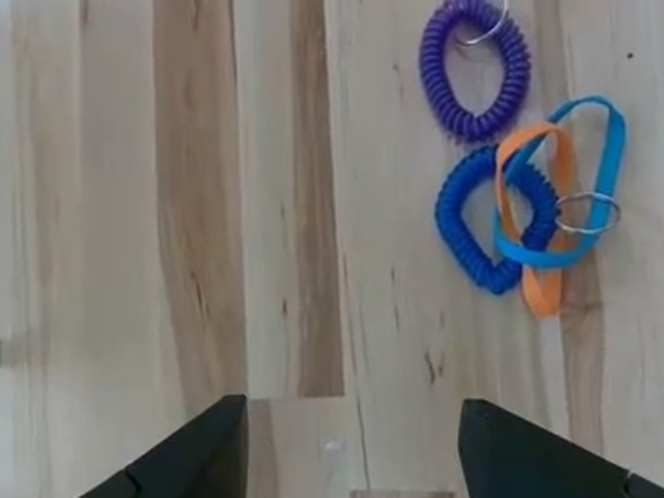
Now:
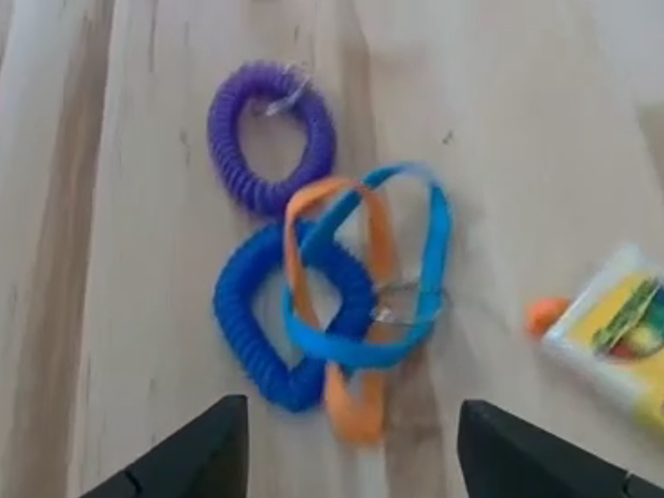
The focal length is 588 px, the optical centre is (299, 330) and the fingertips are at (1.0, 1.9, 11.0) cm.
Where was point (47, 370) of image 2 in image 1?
[317, 263]
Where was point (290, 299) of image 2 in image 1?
[498, 221]
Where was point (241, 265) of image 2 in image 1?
[454, 186]
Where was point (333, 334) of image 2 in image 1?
[527, 244]
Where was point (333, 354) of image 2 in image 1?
[527, 259]
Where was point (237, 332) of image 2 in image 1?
[455, 237]
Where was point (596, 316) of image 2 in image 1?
out of view
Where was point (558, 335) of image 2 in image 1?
out of view
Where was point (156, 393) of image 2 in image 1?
[396, 281]
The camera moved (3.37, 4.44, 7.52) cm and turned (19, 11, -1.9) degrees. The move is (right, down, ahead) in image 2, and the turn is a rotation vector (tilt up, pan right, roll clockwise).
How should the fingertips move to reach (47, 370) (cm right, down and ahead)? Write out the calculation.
In image 1: (317, 263)
Lens distortion: small
Corrected for the turn = (317, 263) rotated by (-19, -11, 1.9) degrees = (200, 460)
Shift in x = 200 - 47 = 153 px
Pixels from centre = 200 - 299 = -99 px
Depth = (focal length * move right - pixels from centre * move ahead) / shift = (588 * 3.37 - (-99) * 7.52) / 153 = (1981.56 - (-744.48)) / 153 = 2726.04 / 153 = 17.8 cm
Right of the camera = (x - centre x) * depth / focal length = (47 - 299) * 17.8 / 588 = -7.6 cm
Down from the camera = (y - centre y) * depth / focal length = (370 - 330) * 17.8 / 588 = 1.2 cm
From the fingertips = (right, down, depth) - fingertips = (-7.6, 1.2, 17.8) - (1.0, 1.9, 11.0) = (-8.6, -0.7, 6.8) cm
Between the fingers? no
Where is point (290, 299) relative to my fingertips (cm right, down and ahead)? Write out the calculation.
In image 1: (498, 221)
Lens distortion: small
Corrected for the turn = (498, 221) rotated by (-19, -11, 1.9) degrees = (377, 423)
Shift in y = 423 - 299 = 124 px
Pixels from centre = 423 - 330 = 93 px
Depth = (focal length * move down - pixels from centre * move ahead) / shift = (588 * 4.44 - 93 * 7.52) / 124 = (2610.72 - 699.36) / 124 = 1911.36 / 124 = 15.4 cm
Right of the camera = (x - centre x) * depth / focal length = (290 - 299) * 15.4 / 588 = -0.2 cm
Down from the camera = (y - centre y) * depth / focal length = (299 - 330) * 15.4 / 588 = -0.8 cm
From the fingertips = (right, down, depth) - fingertips = (-0.2, -0.8, 15.4) - (1.0, 1.9, 11.0) = (-1.2, -2.7, 4.4) cm
Between the fingers? no
